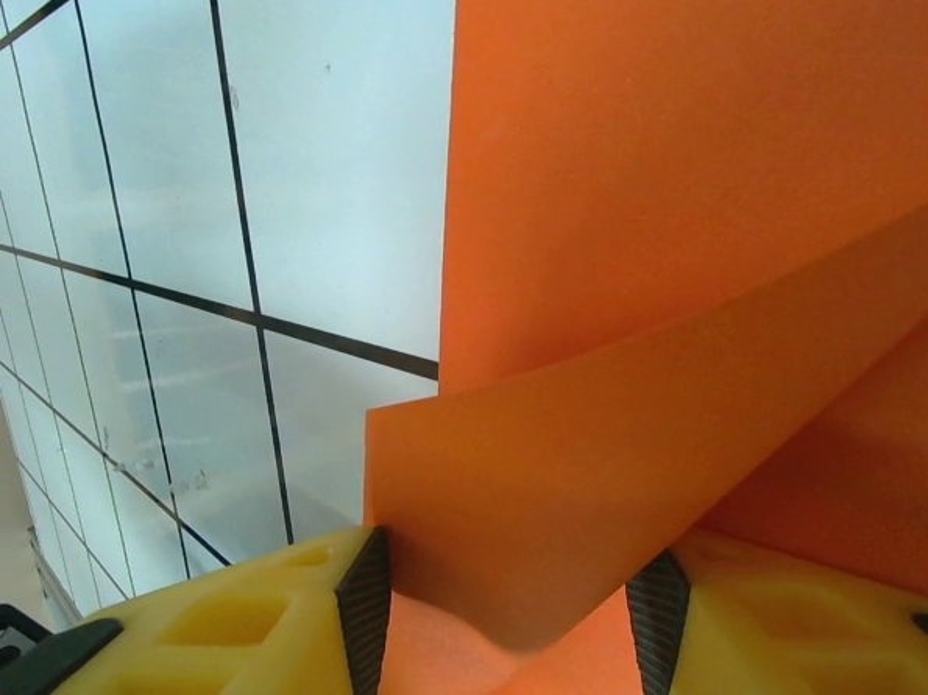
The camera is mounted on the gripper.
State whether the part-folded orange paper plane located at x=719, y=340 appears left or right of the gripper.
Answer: Right
